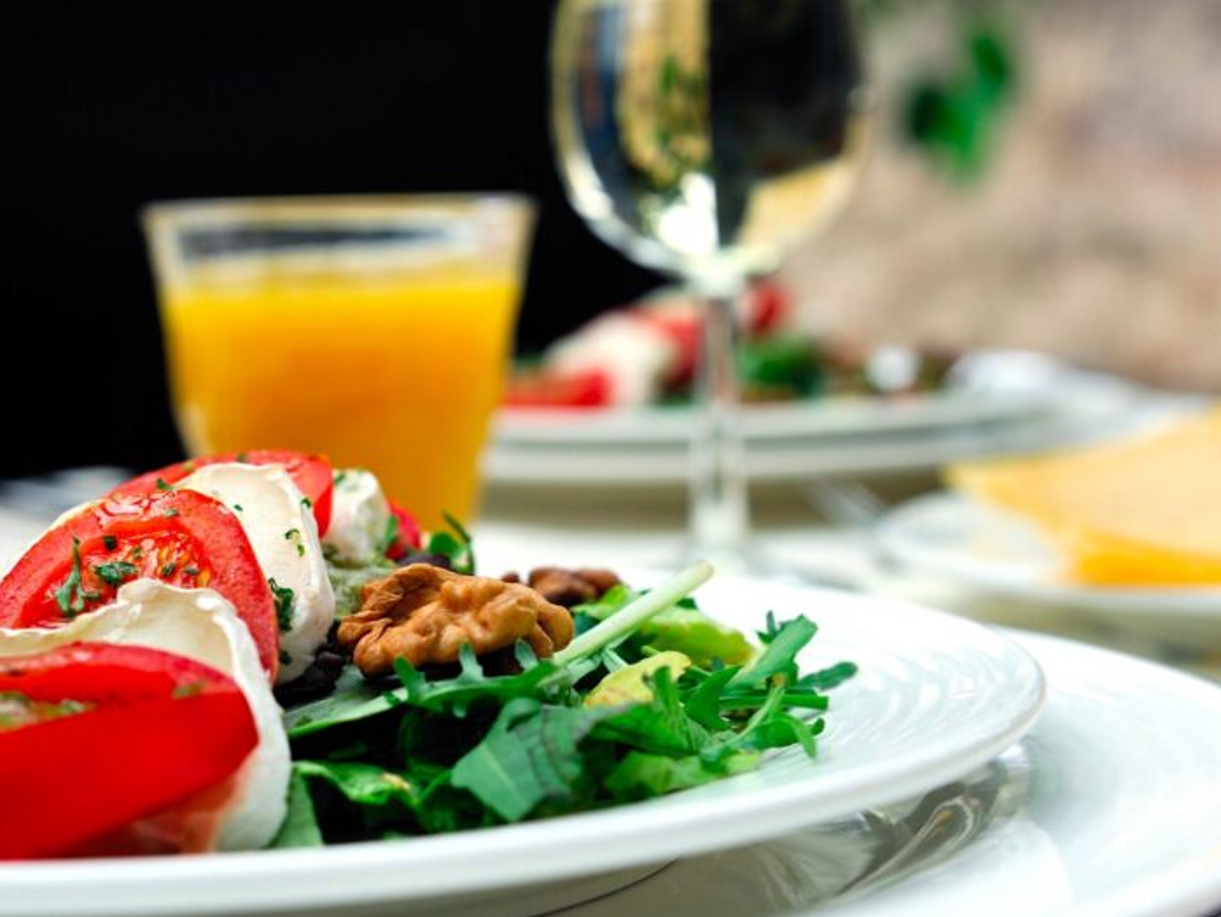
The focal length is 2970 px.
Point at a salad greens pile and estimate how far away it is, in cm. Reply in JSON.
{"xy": [555, 727], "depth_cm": 50.7}
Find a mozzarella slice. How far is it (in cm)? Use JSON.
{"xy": [202, 643], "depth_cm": 50.1}
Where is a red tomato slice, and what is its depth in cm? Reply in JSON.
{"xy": [28, 755], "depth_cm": 48.0}
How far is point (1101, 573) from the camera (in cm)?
70.3
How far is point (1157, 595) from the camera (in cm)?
68.4
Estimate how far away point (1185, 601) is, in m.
0.678
